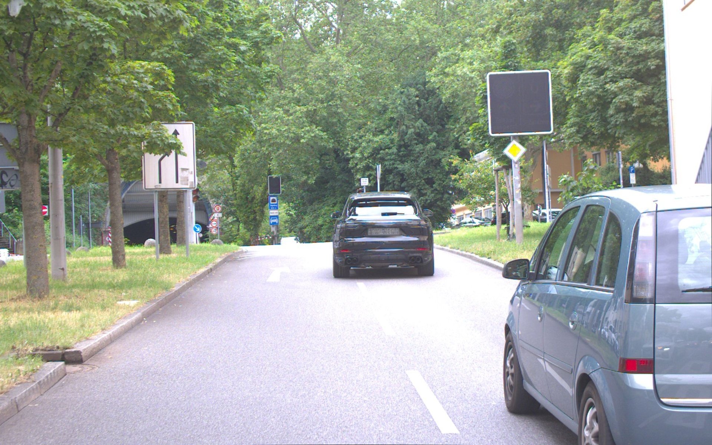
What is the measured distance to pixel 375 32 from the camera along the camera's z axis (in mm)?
72163

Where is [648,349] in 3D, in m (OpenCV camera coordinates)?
(1.30, 0.58, 5.63)

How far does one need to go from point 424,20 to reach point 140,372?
61.8 meters

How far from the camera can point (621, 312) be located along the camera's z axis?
617 cm

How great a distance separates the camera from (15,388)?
381 inches

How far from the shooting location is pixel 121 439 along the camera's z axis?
8306mm

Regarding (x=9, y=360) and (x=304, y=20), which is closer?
(x=9, y=360)

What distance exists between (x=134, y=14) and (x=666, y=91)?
55.7 feet

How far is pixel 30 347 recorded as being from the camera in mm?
12196

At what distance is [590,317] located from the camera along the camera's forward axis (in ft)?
21.1

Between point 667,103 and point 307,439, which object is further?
point 667,103

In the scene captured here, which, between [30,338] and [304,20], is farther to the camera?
[304,20]

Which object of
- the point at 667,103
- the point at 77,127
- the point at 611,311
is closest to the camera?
the point at 611,311

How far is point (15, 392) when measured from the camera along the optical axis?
9.48 meters

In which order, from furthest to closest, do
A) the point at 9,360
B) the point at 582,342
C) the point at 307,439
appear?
1. the point at 9,360
2. the point at 307,439
3. the point at 582,342

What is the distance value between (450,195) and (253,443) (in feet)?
201

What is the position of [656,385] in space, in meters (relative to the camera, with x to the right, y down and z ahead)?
(1.32, 0.73, 5.54)

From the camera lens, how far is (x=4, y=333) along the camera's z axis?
12.7 meters

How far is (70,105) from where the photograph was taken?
723 inches

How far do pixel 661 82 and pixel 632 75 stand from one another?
27.2 inches

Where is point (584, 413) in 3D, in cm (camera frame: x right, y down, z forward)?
(122, 102, 671)

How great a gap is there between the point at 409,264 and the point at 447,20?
178 ft

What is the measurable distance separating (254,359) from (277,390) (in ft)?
6.59
